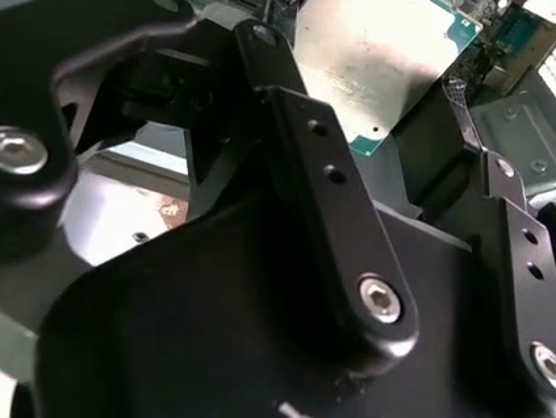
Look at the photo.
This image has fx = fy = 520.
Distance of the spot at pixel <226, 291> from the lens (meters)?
approximately 0.070 m
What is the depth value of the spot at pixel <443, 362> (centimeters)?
approximately 7.7 cm
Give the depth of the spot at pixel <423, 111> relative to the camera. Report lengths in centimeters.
approximately 15.2 cm
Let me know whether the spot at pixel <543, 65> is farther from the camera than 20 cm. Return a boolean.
true
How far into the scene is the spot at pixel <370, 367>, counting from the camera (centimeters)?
approximately 6.7 cm
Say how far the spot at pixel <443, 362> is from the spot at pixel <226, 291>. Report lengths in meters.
approximately 0.034 m
